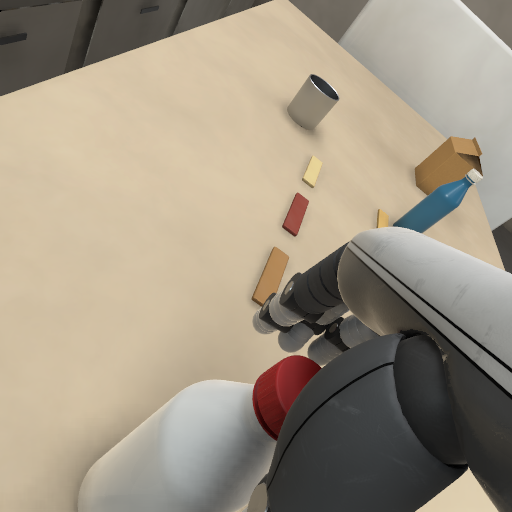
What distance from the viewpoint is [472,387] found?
8.0 cm

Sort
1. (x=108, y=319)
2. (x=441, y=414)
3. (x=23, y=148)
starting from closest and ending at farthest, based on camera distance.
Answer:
(x=441, y=414) → (x=108, y=319) → (x=23, y=148)

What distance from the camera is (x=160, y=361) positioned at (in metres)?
0.392

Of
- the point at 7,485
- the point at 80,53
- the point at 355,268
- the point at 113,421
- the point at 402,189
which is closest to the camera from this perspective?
the point at 355,268

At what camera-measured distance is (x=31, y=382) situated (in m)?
0.319

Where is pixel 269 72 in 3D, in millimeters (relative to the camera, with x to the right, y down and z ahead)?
(36, -495, 1046)

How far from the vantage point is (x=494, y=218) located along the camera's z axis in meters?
2.120

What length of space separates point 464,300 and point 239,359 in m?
0.375

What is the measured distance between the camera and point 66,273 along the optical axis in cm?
39.2

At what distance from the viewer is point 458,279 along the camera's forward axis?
0.102 m

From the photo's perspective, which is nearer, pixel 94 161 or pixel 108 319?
pixel 108 319

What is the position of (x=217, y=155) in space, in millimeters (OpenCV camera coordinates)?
(-66, -173, 670)

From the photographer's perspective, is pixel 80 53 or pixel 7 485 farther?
pixel 80 53

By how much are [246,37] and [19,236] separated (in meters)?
0.963

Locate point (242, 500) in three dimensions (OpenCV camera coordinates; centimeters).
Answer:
(-0.6, 11.6, 18.4)

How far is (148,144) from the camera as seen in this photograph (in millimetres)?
583

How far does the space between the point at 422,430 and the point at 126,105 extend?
2.087 feet

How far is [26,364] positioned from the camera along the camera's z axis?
325 millimetres

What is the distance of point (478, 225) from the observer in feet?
4.249

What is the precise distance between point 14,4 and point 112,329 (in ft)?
4.159

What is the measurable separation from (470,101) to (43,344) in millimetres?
2068

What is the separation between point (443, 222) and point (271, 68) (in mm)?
654

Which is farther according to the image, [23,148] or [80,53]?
[80,53]
